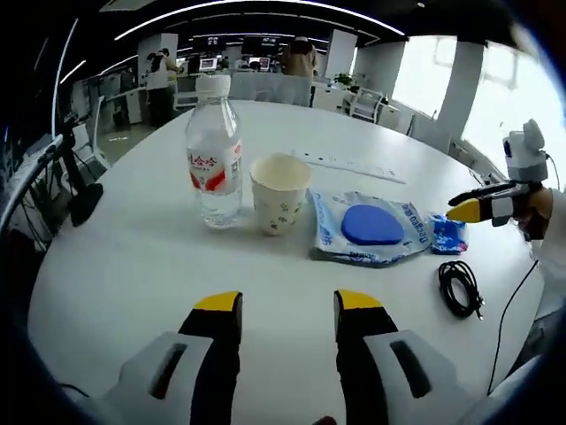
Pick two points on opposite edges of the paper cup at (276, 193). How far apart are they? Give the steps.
Actual size ~ 5.3 cm
Opposite edges: (252, 185), (301, 202)
Size in the image = sqrt((301 - 252)**2 + (202 - 185)**2) = 52 px
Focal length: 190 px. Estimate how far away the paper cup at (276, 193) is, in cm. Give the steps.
Depth = focal length * actual size / size in the image = 190 * 5.3 / 52 = 19.4 cm
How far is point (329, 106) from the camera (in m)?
2.667
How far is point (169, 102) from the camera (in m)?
2.050
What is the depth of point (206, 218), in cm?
21.7
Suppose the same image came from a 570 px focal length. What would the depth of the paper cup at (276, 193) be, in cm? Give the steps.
Depth = focal length * actual size / size in the image = 570 * 5.3 / 52 = 58.1 cm
